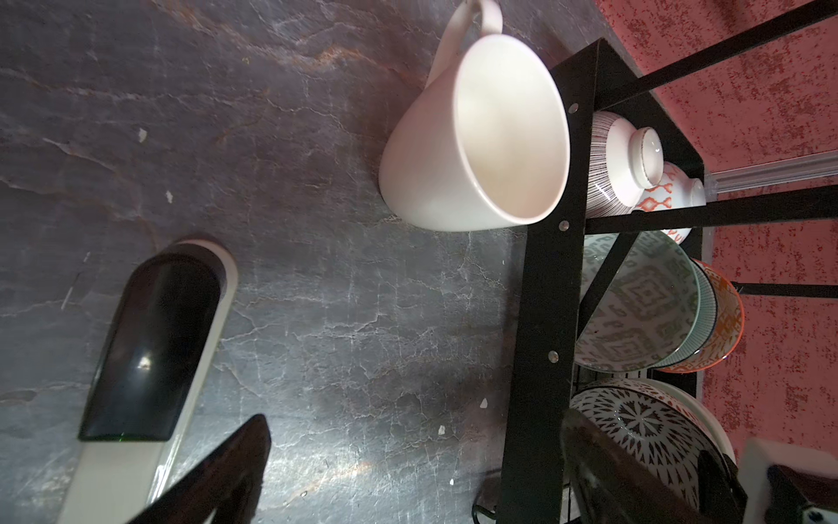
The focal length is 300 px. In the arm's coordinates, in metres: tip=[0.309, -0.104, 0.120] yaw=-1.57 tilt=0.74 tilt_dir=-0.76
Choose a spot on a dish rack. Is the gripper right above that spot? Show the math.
Dish rack: pixel (542, 380)
Going straight down, the gripper lands at: (319, 353)
Offset right in the image ~ 0.152 m
Offset up in the image ~ -0.028 m
Image right, in the arm's axes = (cos(yaw), sin(yaw)) = (cos(-1.57), sin(-1.57)) = (0.001, -1.000)
Image up, in the arm's axes = (-sin(yaw), cos(yaw)) = (1.000, 0.001)
Move = offset right * image right + offset up * image up = 0.152 * (0.001, -1.000) + (-0.028) * (1.000, 0.001) = (-0.028, -0.152) m
Goal = tip + move = (0.309, -0.104) + (-0.028, -0.152) = (0.281, -0.256) m
Distance to move = sqrt((-0.028)**2 + (-0.152)**2) = 0.155 m
Lined up (within 0.02 m)? 0.155 >= 0.02, so no
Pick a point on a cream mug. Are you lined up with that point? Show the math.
Cream mug: pixel (449, 143)
Going straight down, the gripper lands at: (319, 353)
Offset right in the image ~ 0.025 m
Offset up in the image ~ 0.097 m
Image right, in the arm's axes = (cos(yaw), sin(yaw)) = (cos(-1.57), sin(-1.57)) = (0.001, -1.000)
Image up, in the arm's axes = (-sin(yaw), cos(yaw)) = (1.000, 0.001)
Move = offset right * image right + offset up * image up = 0.025 * (0.001, -1.000) + 0.097 * (1.000, 0.001) = (0.097, -0.025) m
Goal = tip + move = (0.309, -0.104) + (0.097, -0.025) = (0.406, -0.129) m
Distance to move = sqrt(0.097**2 + (-0.025)**2) = 0.100 m
Lined up (within 0.02 m)? 0.100 >= 0.02, so no
